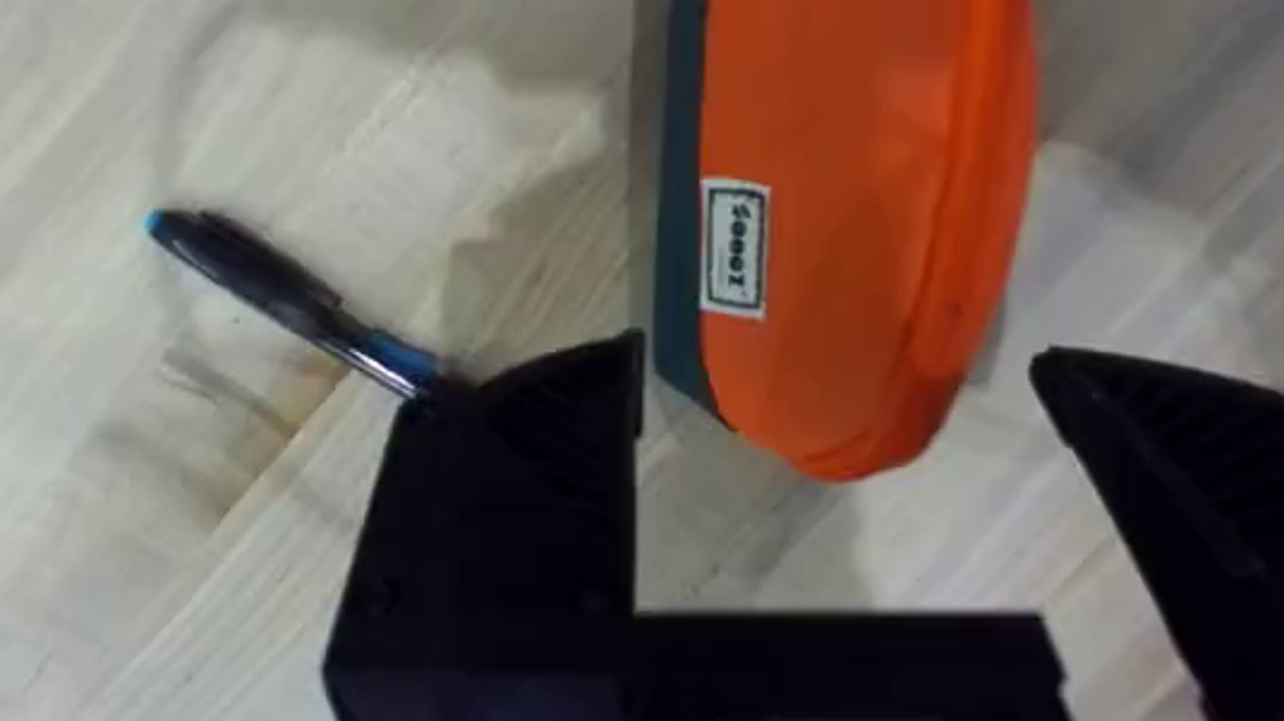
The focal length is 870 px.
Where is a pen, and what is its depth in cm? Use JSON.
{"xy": [202, 235], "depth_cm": 25.3}
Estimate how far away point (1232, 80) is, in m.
0.296
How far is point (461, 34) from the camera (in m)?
0.259
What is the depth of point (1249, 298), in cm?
31.3
